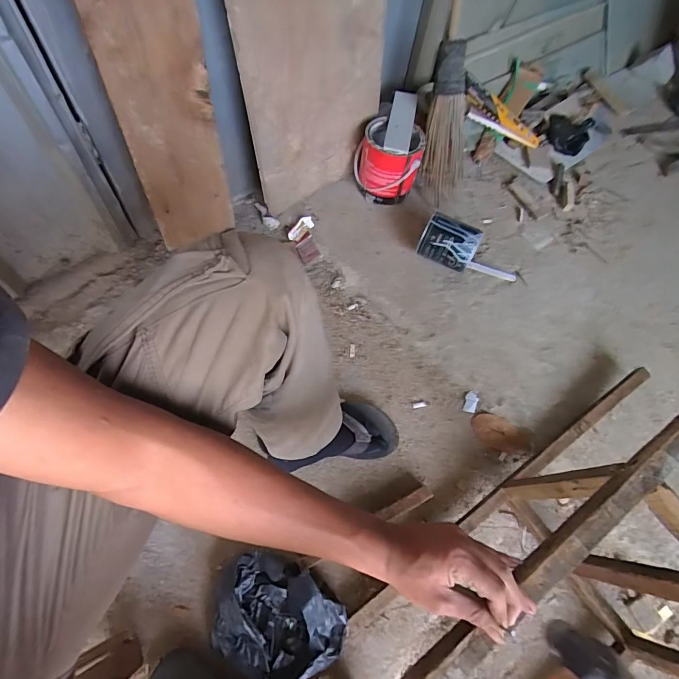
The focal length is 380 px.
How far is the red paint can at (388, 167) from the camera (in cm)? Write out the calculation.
Endpoints: (387, 116), (364, 196)
Actual span ≈ 22.0 cm
Apparent span = √((387 − 364)² + (196 − 116)²) = 83 px
Distance = focal length × actual span ÷ apparent span = 380 × 22.0 ÷ 83 = 100.7 cm
